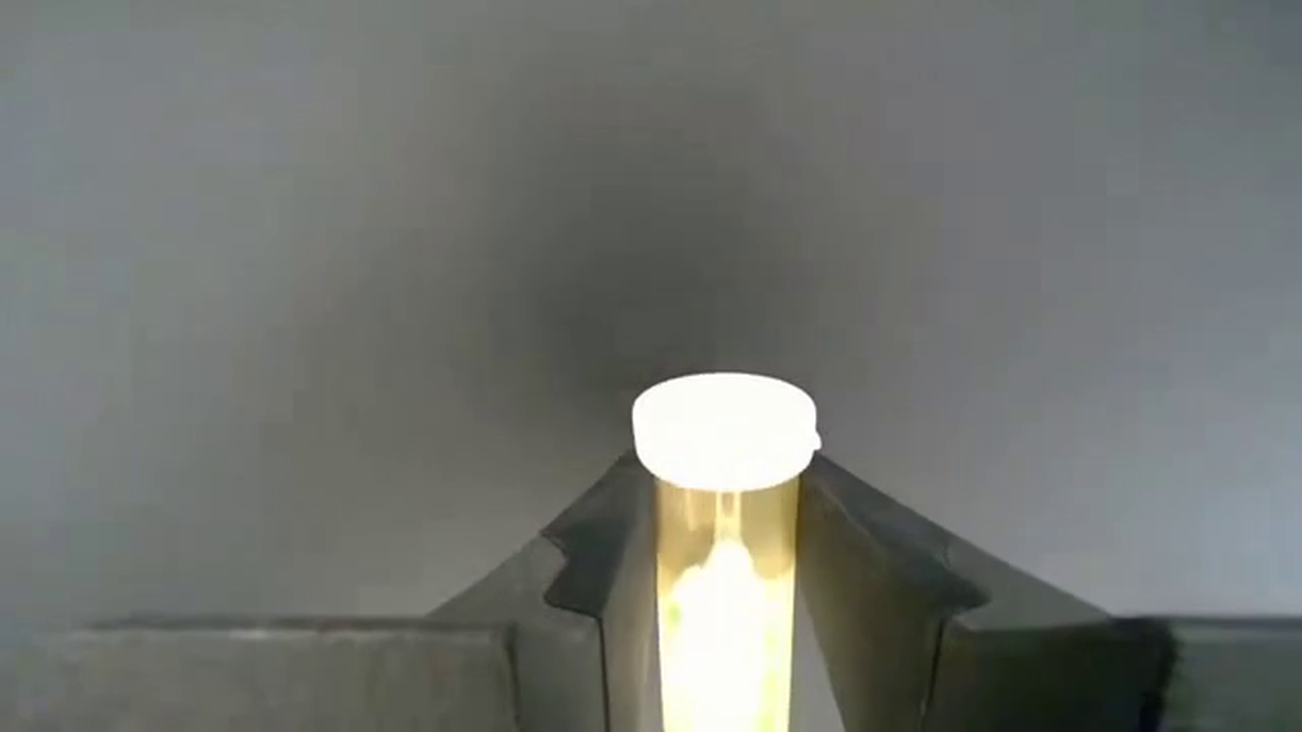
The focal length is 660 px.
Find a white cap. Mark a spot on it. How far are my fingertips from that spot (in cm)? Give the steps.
Where the fingertips would meet: at (717, 487), depth ~ 11.0 cm
White cap: at (725, 425), depth ~ 9.2 cm
Ahead = object depth - fingertip depth = 9.2 - 11.0 = -1.8 cm
Right of the fingertips ~ 0.0 cm
Down from the fingertips ~ -1.2 cm
Total distance = sqrt(ahead**2 + right**2 + down**2) = sqrt((-1.8)**2 + 0.0**2 + (-1.2)**2) = 2.2 cm
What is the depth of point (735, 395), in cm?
10.0
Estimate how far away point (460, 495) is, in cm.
11.7
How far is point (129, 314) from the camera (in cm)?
9.9
